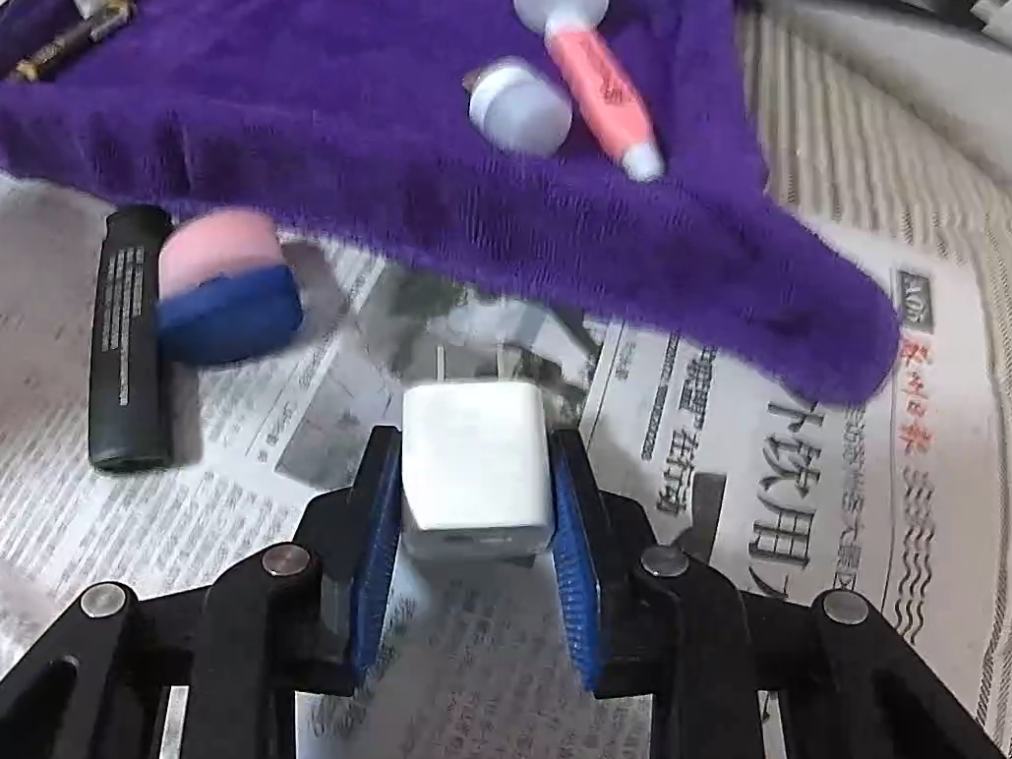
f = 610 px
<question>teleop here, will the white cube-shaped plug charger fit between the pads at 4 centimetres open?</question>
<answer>Yes.</answer>
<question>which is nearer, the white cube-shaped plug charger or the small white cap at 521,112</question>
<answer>white cube-shaped plug charger</answer>
